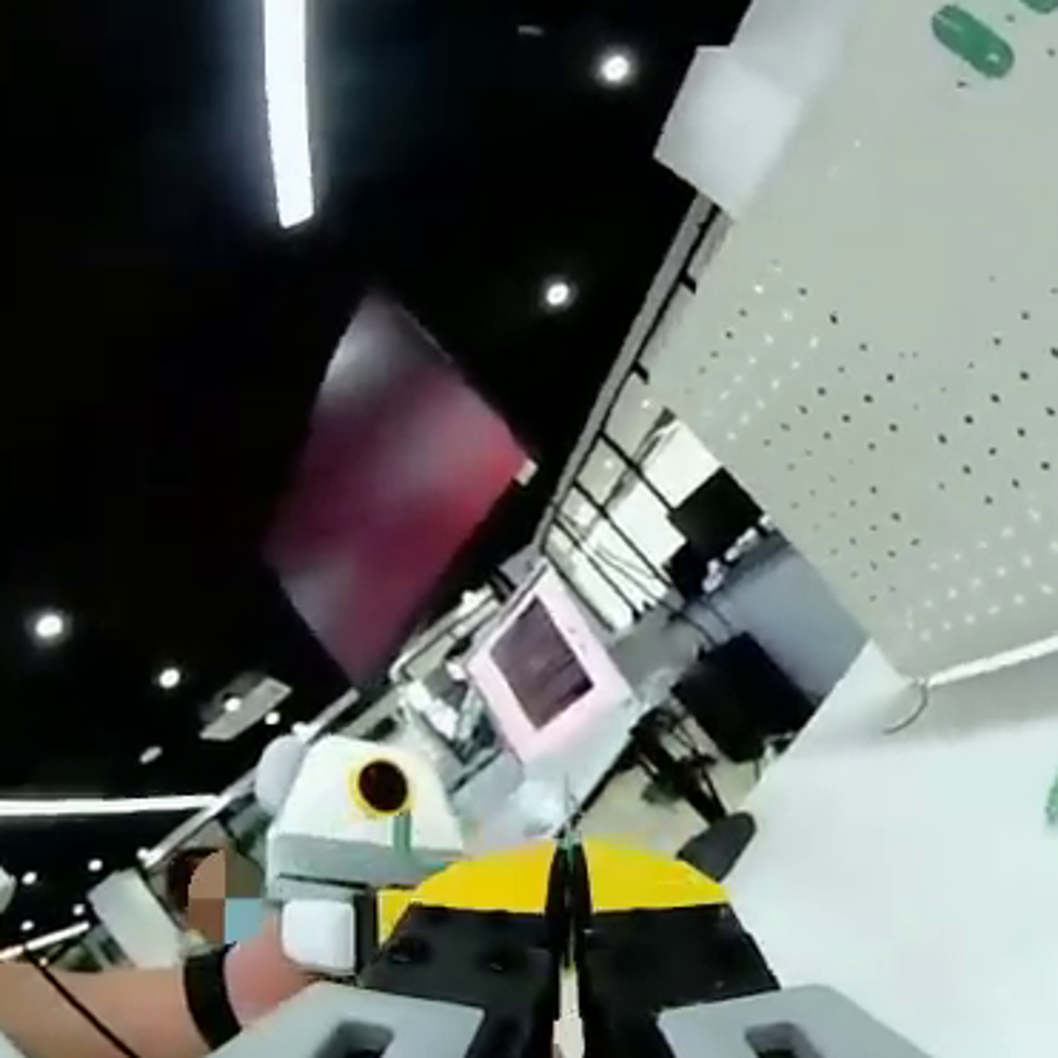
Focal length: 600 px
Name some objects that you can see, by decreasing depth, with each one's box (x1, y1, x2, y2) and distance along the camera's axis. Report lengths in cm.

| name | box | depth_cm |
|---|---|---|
| black monitor | [670, 471, 761, 559] | 294.5 |
| pink framed monitor | [468, 567, 633, 761] | 89.6 |
| large red screen | [265, 297, 528, 682] | 77.2 |
| black office chair | [676, 810, 756, 881] | 47.9 |
| black wristband | [183, 947, 242, 1049] | 17.8 |

